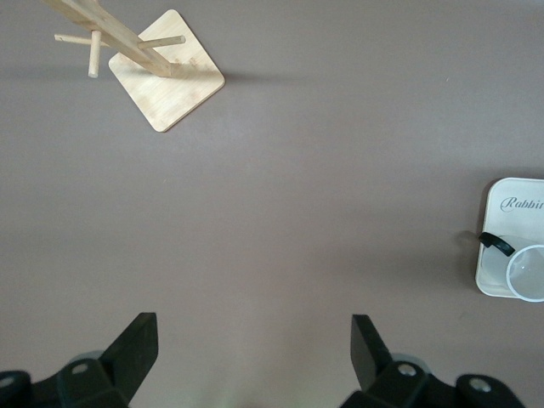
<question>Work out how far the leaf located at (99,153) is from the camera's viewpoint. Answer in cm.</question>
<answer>No leaf in this image</answer>
